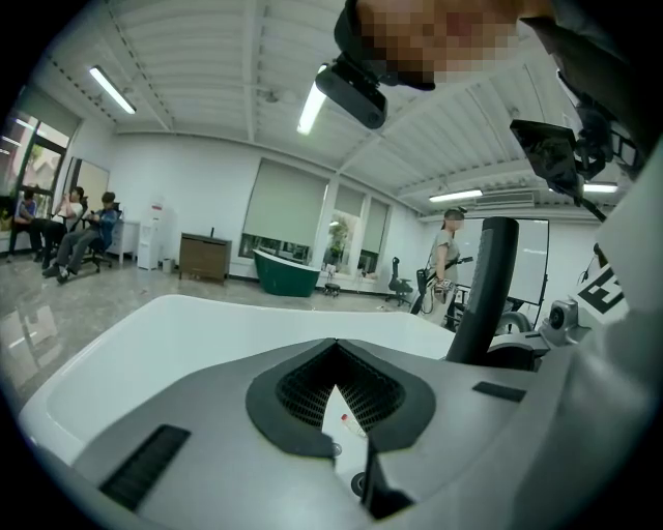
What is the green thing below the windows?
It is a dark green bathtub.

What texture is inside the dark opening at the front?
It has a mesh-like grid texture.

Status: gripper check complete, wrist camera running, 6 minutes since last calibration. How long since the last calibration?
It has been 6 minutes since the last calibration.

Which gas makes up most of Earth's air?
Nitrogen makes up most of Earth's air.

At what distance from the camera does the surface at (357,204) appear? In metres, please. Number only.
3.64

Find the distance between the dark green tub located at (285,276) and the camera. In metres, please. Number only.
2.47

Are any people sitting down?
Yes, some people are seated on the left.

